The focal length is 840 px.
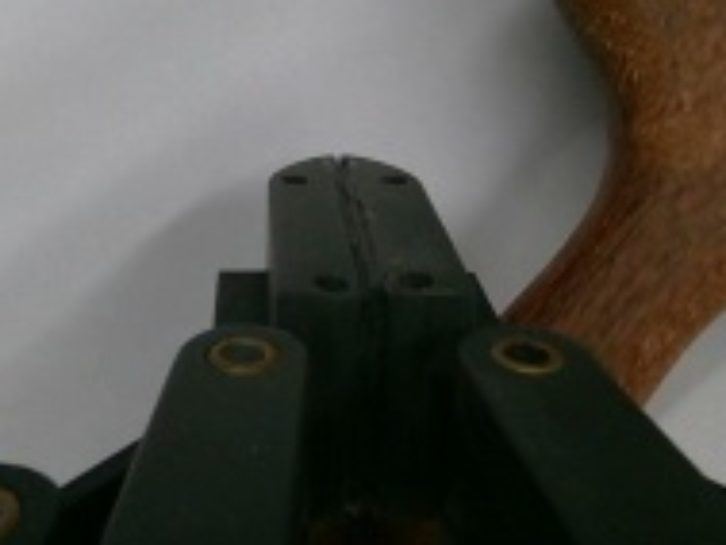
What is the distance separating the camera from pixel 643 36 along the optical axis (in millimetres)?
89

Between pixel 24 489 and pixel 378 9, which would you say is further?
pixel 378 9

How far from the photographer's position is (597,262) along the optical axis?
0.09 meters

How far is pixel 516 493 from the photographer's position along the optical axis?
6.4 cm

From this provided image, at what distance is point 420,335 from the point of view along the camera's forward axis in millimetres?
79

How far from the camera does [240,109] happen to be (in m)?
0.12

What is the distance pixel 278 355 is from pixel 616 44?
5.0 cm

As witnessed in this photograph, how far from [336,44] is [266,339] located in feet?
0.20

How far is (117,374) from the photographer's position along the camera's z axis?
112mm

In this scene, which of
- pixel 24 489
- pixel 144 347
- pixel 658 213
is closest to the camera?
pixel 24 489

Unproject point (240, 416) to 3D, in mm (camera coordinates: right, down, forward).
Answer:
(-10, 11, 65)

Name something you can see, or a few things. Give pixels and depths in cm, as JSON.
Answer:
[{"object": "brush handle", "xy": [597, 320], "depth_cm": 9.4}]

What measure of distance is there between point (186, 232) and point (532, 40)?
0.192 feet

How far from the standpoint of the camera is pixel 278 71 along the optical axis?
121 mm

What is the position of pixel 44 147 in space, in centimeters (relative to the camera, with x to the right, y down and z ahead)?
(-4.6, -1.8, 11.5)

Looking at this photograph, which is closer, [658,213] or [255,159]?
[658,213]

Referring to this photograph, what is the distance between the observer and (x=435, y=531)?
3.31 inches

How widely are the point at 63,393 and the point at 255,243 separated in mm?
33
